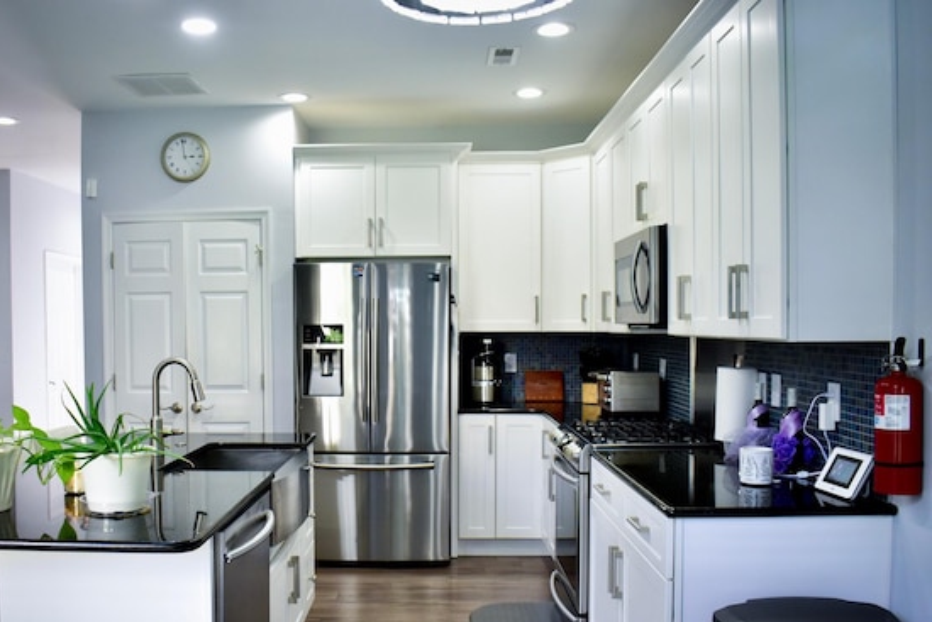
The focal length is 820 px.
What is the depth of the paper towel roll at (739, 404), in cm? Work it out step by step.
Endpoints: (730, 366), (726, 443)
Actual size: about 28.5 cm
Size in pixels = sqrt((730 - 726)^2 + (443 - 366)^2) = 77 px
Depth = focal length * actual size / size in pixels = 820 * 28.5 / 77 = 303.5 cm
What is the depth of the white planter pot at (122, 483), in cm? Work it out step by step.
Endpoints: (82, 483), (152, 483)
Actual size: about 16.8 cm
Size in pixels = 152 - 82 = 70 px
Depth = focal length * actual size / size in pixels = 820 * 16.8 / 70 = 196.8 cm
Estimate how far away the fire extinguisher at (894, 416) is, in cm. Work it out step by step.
Endpoints: (898, 337), (897, 495)
Actual size: about 38.2 cm
Size in pixels = sqrt((898 - 897)^2 + (495 - 337)^2) = 158 px
Depth = focal length * actual size / size in pixels = 820 * 38.2 / 158 = 198.3 cm
